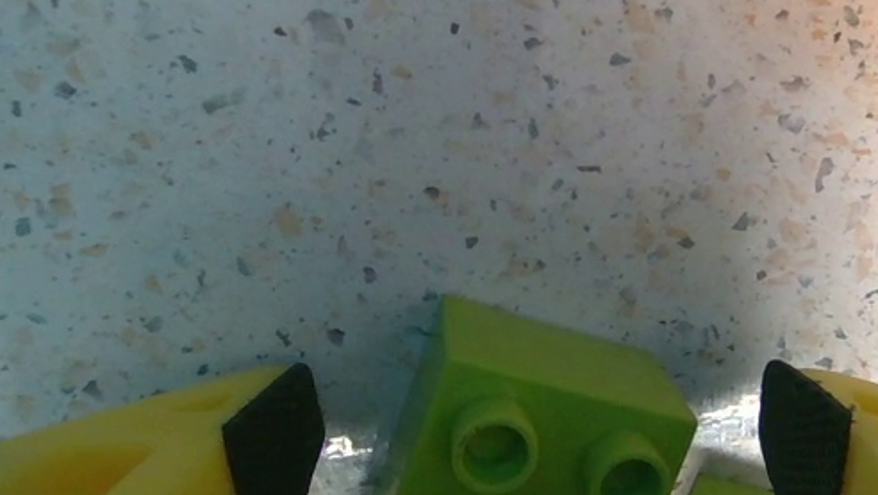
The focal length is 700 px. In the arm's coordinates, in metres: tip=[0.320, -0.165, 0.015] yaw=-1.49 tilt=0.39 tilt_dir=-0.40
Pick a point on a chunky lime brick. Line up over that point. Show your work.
Chunky lime brick: pixel (534, 426)
Going straight down, the gripper lands at: (539, 402)
Offset right in the image ~ -0.004 m
Offset up in the image ~ 0.004 m
Image right, in the arm's axes = (cos(yaw), sin(yaw)) = (cos(-1.49), sin(-1.49)) = (0.081, -0.997)
Image up, in the arm's axes = (-sin(yaw), cos(yaw)) = (0.997, 0.081)
Move = offset right * image right + offset up * image up = -0.004 * (0.081, -0.997) + 0.004 * (0.997, 0.081) = (0.004, 0.004) m
Goal = tip + move = (0.320, -0.165) + (0.004, 0.004) = (0.324, -0.161) m
Distance to move = sqrt(0.004**2 + 0.004**2) = 0.006 m
Lined up before the move (within 0.02 m)? 0.006 < 0.02, so yes
